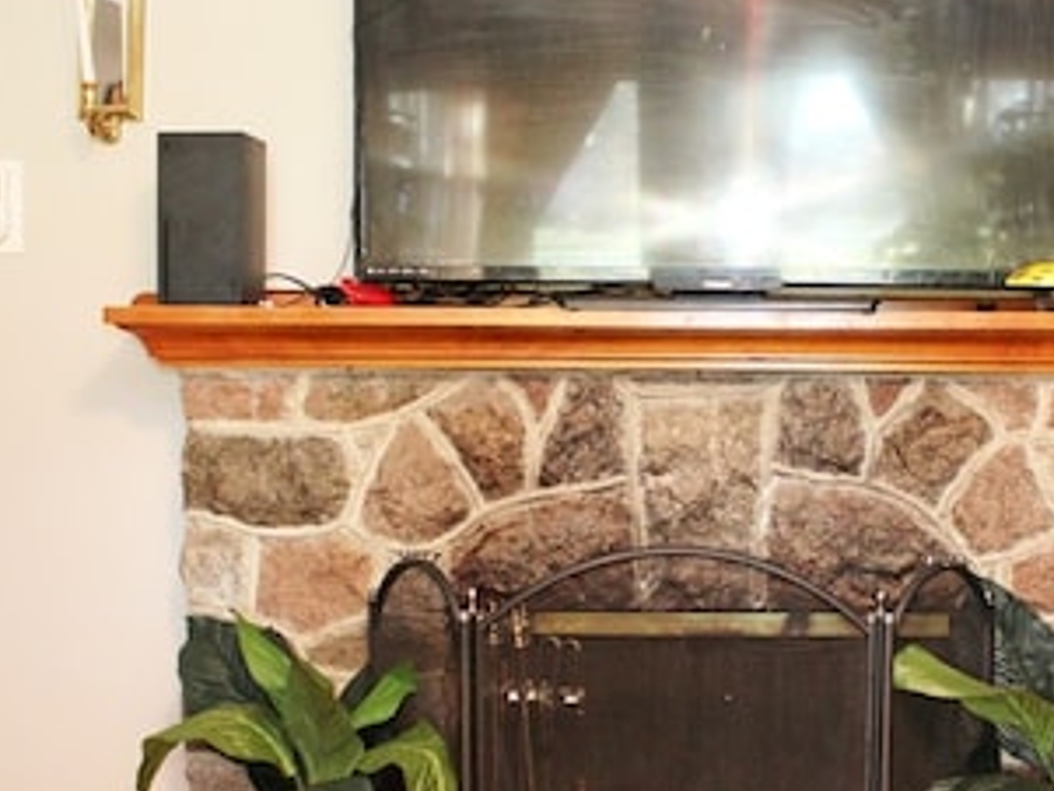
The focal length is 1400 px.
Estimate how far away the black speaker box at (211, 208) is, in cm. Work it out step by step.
Edges: (211, 131), (211, 305)
True size ≈ 29.6 cm
Size in the image = 305 − 131 = 174 px
Distance = focal length × true size ÷ size in the image = 1400 × 29.6 ÷ 174 = 238.2 cm
